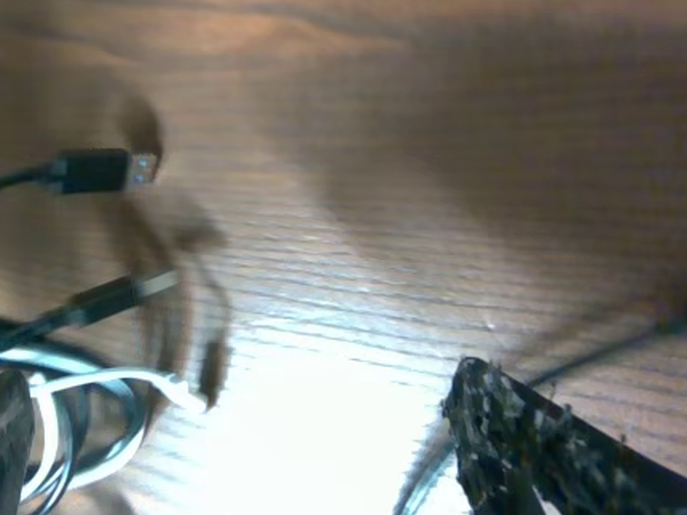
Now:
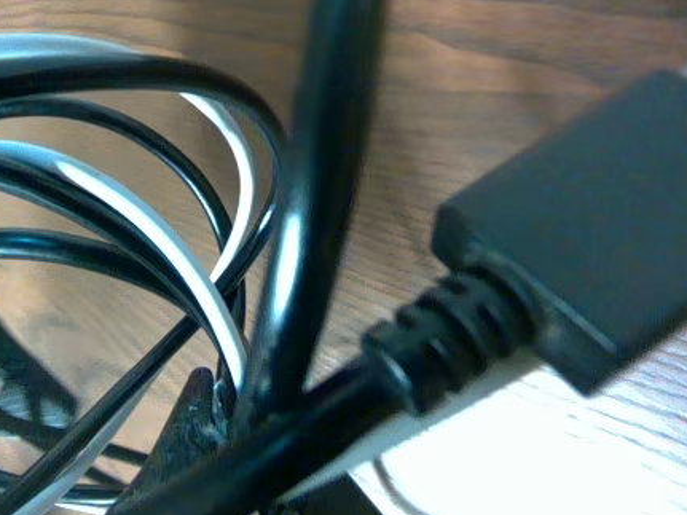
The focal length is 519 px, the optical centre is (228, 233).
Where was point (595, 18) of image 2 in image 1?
[111, 8]
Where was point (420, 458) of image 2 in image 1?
hidden
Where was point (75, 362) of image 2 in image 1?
out of view
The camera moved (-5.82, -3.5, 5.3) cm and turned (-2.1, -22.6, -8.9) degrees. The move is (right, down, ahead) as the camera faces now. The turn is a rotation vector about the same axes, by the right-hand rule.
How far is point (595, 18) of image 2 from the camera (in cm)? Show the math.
In image 1: (111, 8)
Lens distortion: small
With the camera's turn undone = (111, 8) rotated by (2.1, 22.6, 8.9) degrees = (356, -15)
Disparity in x = 356 − 595 = -239 px
Pixels from centre = 356 − 228 = 128 px
Depth = (focal length × move right − pixels from centre × move ahead) / disparity = (519 × (-5.82) − 128 × 5.3) / (-239) = (-3020.58 − 678.4) / (-239) = -3698.98 / (-239) = 15.5 cm
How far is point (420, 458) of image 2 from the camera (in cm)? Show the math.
In image 1: hidden, so can't triangulate
Depth ≈ 18.4 cm
